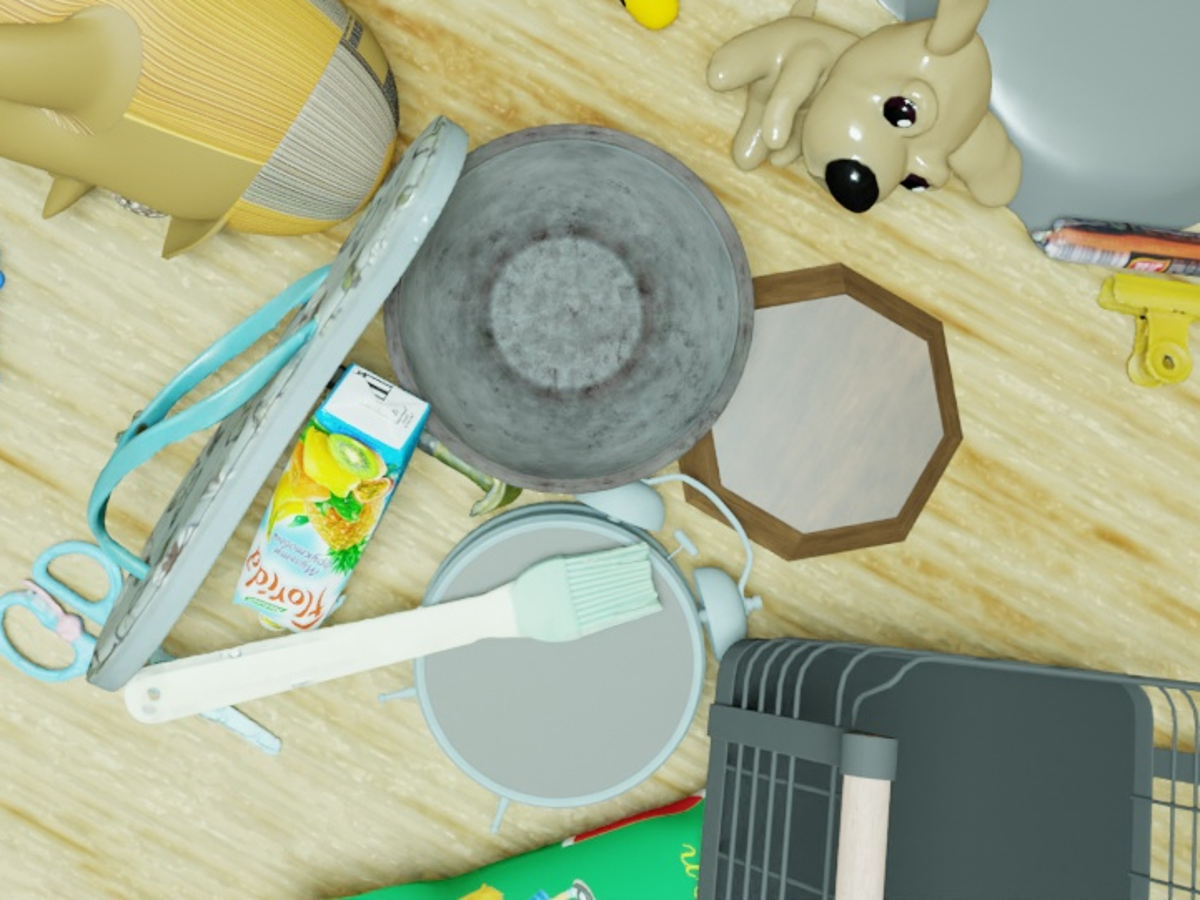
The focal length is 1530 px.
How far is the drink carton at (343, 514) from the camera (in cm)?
60.9
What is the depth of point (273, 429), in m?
0.562
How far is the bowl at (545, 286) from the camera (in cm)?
62.9
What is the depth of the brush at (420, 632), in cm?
60.8
